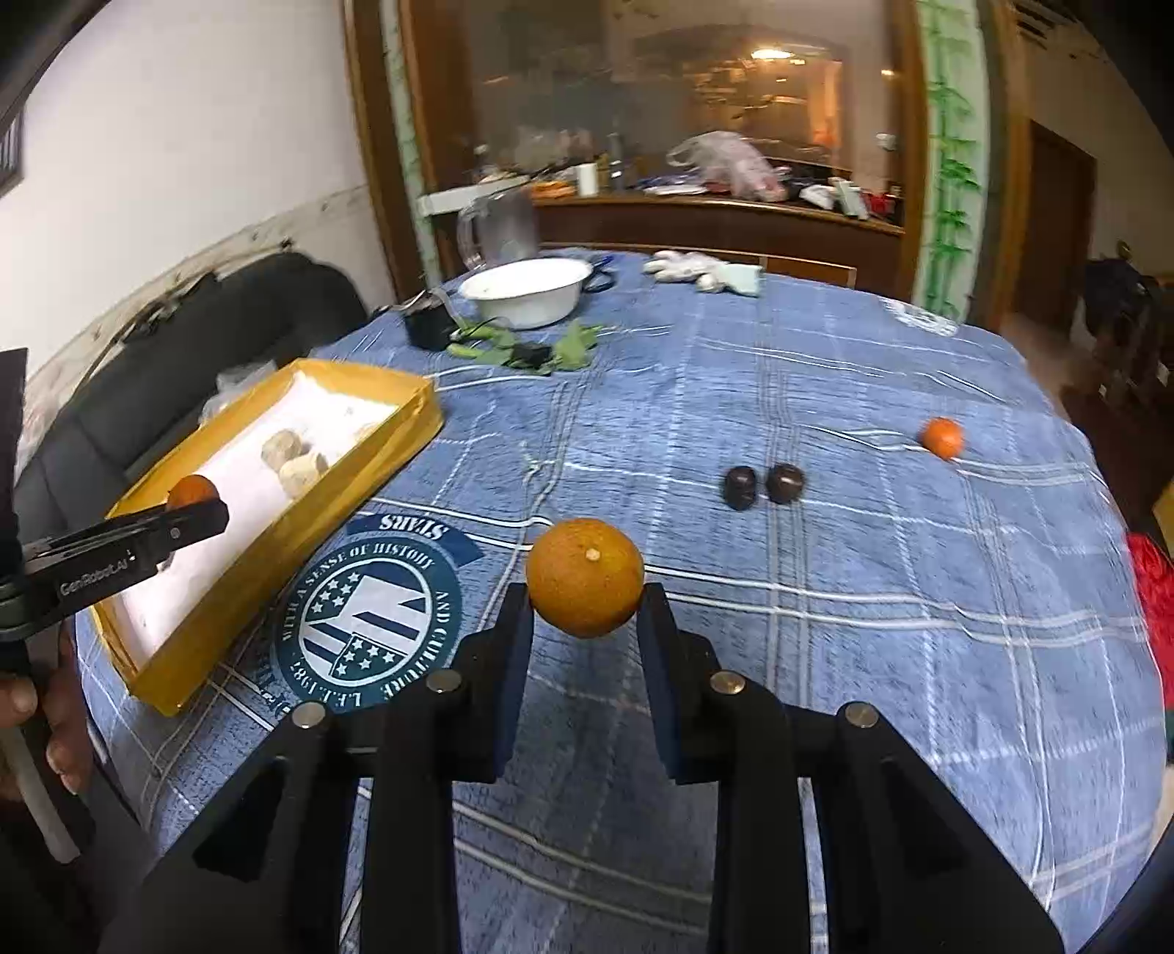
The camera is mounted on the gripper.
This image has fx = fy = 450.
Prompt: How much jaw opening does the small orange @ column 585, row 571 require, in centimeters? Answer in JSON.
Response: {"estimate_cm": 3.0}

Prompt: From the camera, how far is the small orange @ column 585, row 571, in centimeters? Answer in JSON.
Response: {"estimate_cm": 10.8}

